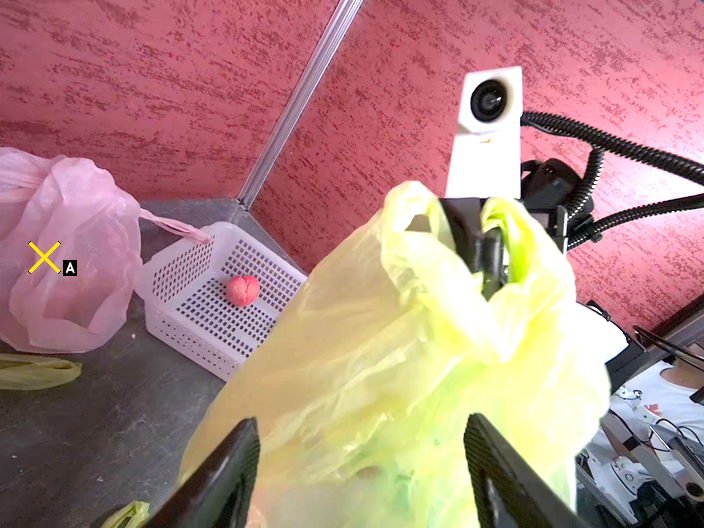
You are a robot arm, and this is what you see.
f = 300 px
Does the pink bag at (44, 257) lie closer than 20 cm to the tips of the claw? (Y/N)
N
